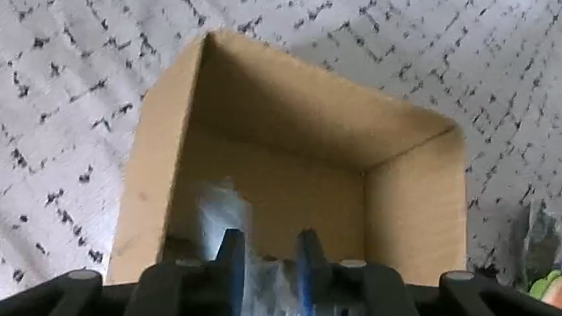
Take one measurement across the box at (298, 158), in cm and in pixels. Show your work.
Physical size: about 17.7 cm
Edge pixels: (130, 157), (464, 159)
Size in the image = sqrt((464 - 130)^2 + (159 - 157)^2) = 334 px
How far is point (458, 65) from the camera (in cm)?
42.7
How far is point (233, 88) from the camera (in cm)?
25.3
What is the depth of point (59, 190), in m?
0.247
